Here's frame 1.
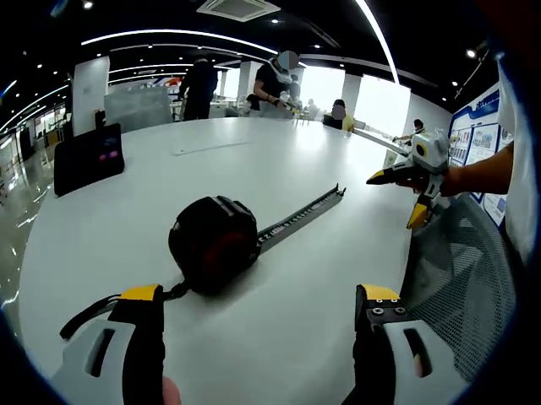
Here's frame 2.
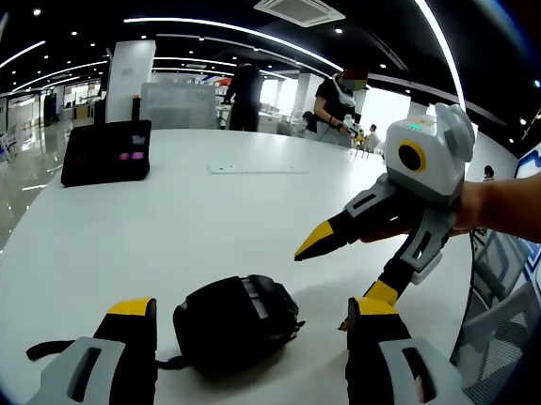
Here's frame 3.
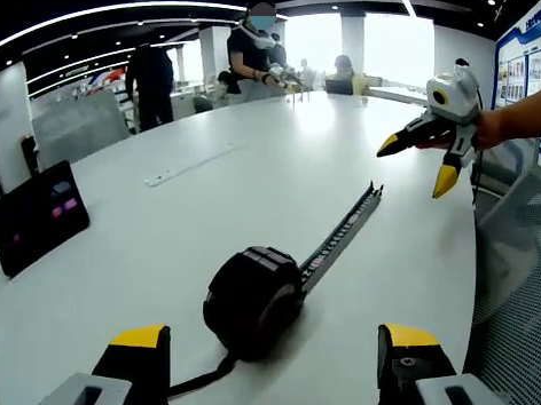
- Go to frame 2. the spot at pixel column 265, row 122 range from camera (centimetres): 320
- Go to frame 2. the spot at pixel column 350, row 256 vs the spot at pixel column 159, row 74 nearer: spot at pixel column 350, row 256
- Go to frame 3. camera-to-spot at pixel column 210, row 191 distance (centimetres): 45
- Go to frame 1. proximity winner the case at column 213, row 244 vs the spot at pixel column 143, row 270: case at column 213, row 244
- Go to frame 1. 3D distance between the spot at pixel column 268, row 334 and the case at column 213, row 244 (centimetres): 10
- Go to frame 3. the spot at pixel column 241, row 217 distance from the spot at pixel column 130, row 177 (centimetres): 37
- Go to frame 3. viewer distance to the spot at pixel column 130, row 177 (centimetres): 55
